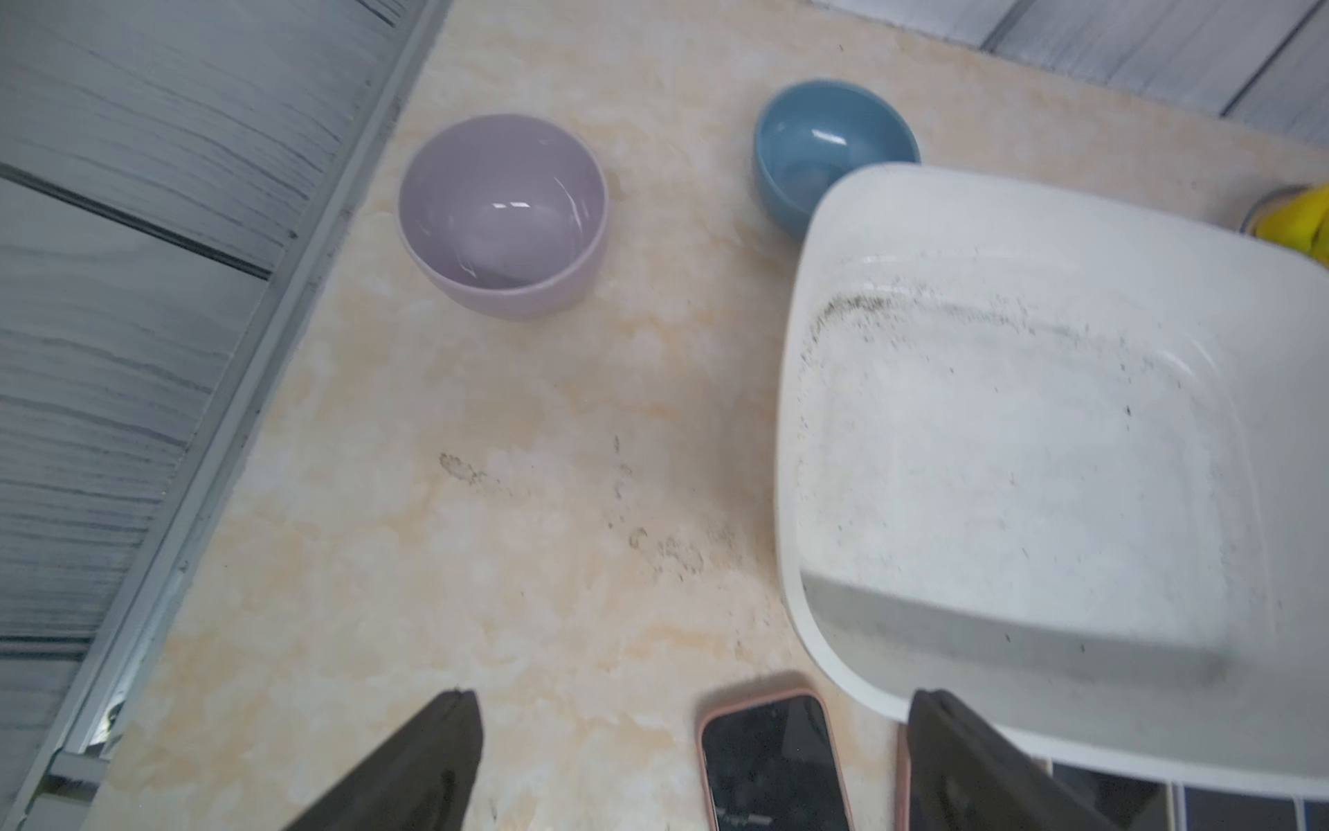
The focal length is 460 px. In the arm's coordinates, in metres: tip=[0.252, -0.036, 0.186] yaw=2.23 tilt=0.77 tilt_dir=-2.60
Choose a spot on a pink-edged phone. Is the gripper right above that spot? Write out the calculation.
Pink-edged phone: pixel (773, 763)
Where the gripper would land: (639, 624)
Offset right in the picture ≈ 0.072 m
Offset up in the picture ≈ -0.065 m
Picture right, in the arm's axes = (cos(yaw), sin(yaw)) = (cos(2.23), sin(2.23)) = (-0.612, 0.790)
Picture up, in the arm's axes = (-sin(yaw), cos(yaw)) = (-0.790, -0.612)
Move = offset right * picture right + offset up * picture up = 0.072 * (-0.612, 0.790) + (-0.065) * (-0.790, -0.612) = (0.007, 0.097) m
Target = tip + move = (0.252, -0.036) + (0.007, 0.097) = (0.259, 0.061) m
Length of the move = sqrt(0.007^2 + 0.097^2) = 0.097 m
Lined up (within 0.02 m)? 0.097 >= 0.02, so no
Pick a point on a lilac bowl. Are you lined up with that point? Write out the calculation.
Lilac bowl: pixel (503, 216)
Where the gripper would land: (639, 624)
Offset right in the picture ≈ -0.098 m
Offset up in the picture ≈ 0.241 m
Picture right, in the arm's axes = (cos(yaw), sin(yaw)) = (cos(2.23), sin(2.23)) = (-0.612, 0.790)
Picture up, in the arm's axes = (-sin(yaw), cos(yaw)) = (-0.790, -0.612)
Move = offset right * picture right + offset up * picture up = -0.098 * (-0.612, 0.790) + 0.241 * (-0.790, -0.612) = (-0.130, -0.225) m
Target = tip + move = (0.252, -0.036) + (-0.130, -0.225) = (0.122, -0.261) m
Length of the move = sqrt((-0.130)^2 + (-0.225)^2) = 0.260 m
Lined up (within 0.02 m)? 0.260 >= 0.02, so no
